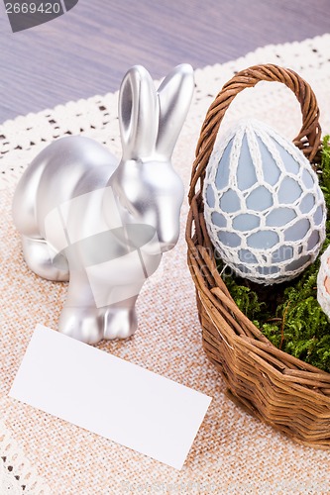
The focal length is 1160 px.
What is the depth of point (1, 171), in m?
0.596
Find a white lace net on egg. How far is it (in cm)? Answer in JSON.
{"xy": [263, 204], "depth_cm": 47.5}
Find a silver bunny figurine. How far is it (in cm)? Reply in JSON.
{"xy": [108, 207], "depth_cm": 47.7}
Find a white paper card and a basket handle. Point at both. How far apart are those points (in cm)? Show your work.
White paper card: at (110, 396), depth ~ 51.2 cm
Basket handle: at (250, 81), depth ~ 47.7 cm
Offset in the image plane ~ 14.7 cm
Depth offset = 51.2 - 47.7 = 3.5 cm
Total distance = sqrt(offset in the image plane**2 + depth offset**2) = sqrt(14.7**2 + 3.5**2) = 15.1 cm
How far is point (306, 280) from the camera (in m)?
0.506
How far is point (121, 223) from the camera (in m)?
0.471
